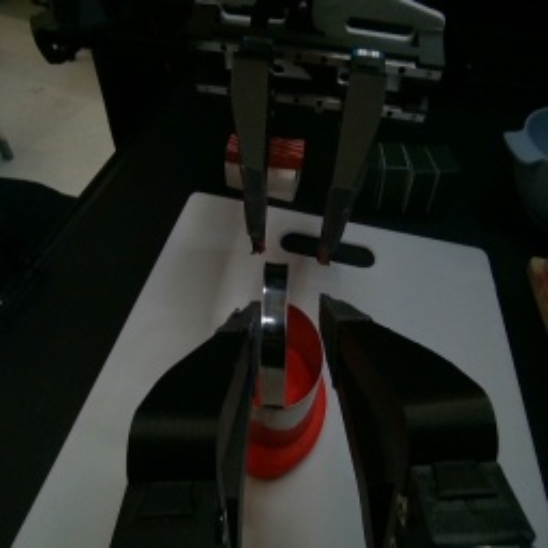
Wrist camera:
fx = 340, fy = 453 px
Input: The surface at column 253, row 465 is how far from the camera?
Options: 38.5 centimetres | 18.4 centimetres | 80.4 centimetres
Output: 18.4 centimetres
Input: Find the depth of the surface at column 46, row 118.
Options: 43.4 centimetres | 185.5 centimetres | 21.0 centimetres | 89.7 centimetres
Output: 185.5 centimetres
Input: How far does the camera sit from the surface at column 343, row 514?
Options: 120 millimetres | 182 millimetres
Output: 182 millimetres
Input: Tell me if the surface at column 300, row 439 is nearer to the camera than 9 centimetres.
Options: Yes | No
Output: No
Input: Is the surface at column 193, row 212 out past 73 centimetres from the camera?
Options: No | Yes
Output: No
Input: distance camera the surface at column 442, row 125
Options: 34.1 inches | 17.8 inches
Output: 17.8 inches
